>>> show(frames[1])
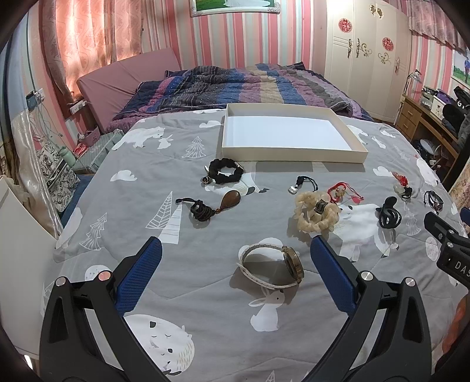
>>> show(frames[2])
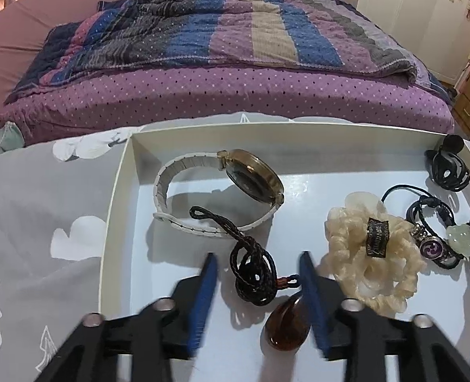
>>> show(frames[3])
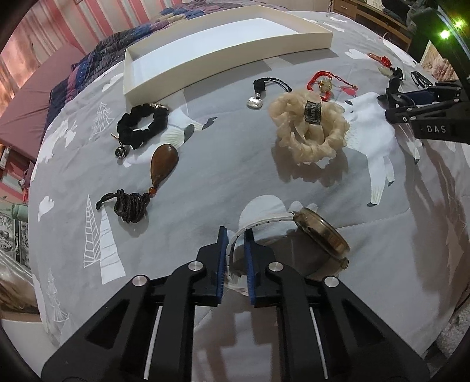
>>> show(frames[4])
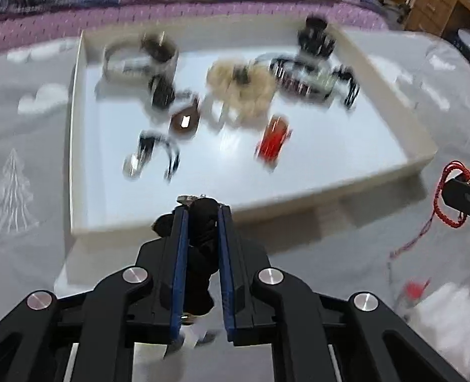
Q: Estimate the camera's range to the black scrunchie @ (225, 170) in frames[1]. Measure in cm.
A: 34.3 cm.
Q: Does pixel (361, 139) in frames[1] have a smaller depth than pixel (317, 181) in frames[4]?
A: No.
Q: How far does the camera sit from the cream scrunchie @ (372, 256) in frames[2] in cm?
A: 13.4 cm.
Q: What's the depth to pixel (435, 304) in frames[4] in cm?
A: 22.0 cm.
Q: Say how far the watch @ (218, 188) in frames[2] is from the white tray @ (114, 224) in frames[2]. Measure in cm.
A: 7.7 cm.
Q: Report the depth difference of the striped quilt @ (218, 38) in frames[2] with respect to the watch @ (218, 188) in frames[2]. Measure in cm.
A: 65.5 cm.
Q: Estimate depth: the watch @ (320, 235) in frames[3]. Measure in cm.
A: 8.7 cm.
